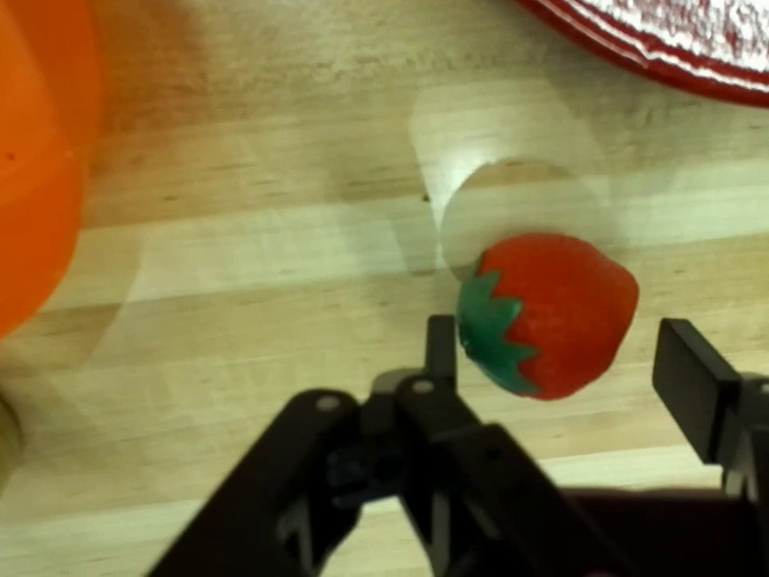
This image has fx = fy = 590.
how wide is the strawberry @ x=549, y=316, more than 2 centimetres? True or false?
true
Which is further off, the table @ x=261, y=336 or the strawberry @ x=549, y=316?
the table
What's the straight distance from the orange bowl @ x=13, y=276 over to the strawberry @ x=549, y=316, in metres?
0.122 metres
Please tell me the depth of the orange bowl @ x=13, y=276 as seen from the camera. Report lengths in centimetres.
12.9 centimetres
